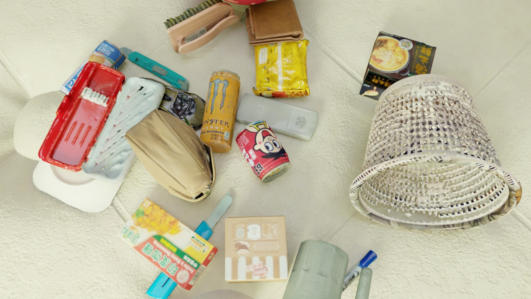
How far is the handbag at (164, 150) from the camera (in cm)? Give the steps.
Edge pixels: (142, 119), (209, 194)
Actual size ~ 15.7 cm
Size in the image = sqrt((209 - 142)**2 + (194 - 119)**2) = 101 px
Focal length ~ 380 px
Depth = focal length * actual size / size in the image = 380 * 15.7 / 101 = 59.1 cm
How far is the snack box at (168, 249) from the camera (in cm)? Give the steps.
Edge pixels: (131, 218), (203, 271)
Actual size ~ 14.6 cm
Size in the image = sqrt((203 - 131)**2 + (271 - 218)**2) = 89 px
Depth = focal length * actual size / size in the image = 380 * 14.6 / 89 = 62.3 cm
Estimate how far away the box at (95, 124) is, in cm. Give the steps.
Edge pixels: (119, 71), (74, 171)
Actual size ~ 19.2 cm
Size in the image = sqrt((119 - 74)**2 + (171 - 71)**2) = 110 px
Depth = focal length * actual size / size in the image = 380 * 19.2 / 110 = 66.3 cm
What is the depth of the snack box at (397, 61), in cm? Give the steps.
Edge pixels: (395, 34), (376, 99)
Actual size ~ 13.0 cm
Size in the image = sqrt((395 - 376)**2 + (99 - 34)**2) = 68 px
Depth = focal length * actual size / size in the image = 380 * 13.0 / 68 = 72.6 cm
